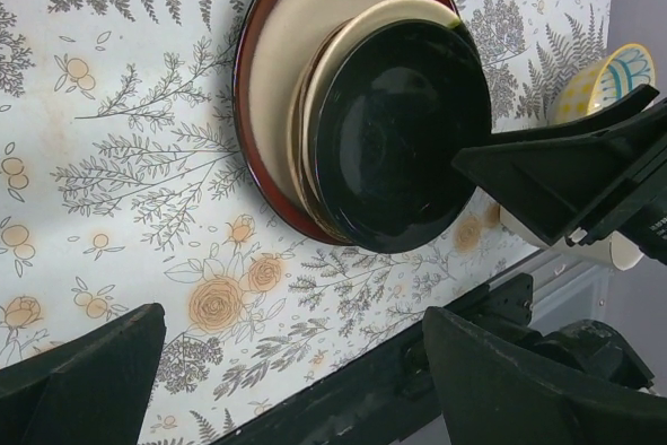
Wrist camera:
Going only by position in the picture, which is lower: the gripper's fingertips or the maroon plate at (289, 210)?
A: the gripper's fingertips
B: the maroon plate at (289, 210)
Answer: A
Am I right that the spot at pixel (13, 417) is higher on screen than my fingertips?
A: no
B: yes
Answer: A
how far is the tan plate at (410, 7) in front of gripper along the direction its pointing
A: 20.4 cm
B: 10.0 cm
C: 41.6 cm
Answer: A
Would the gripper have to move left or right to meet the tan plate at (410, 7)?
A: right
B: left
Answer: A
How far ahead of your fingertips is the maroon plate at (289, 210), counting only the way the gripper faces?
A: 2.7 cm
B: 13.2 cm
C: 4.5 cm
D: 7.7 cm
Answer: B
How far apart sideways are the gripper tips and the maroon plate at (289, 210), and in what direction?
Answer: 0.4 cm left
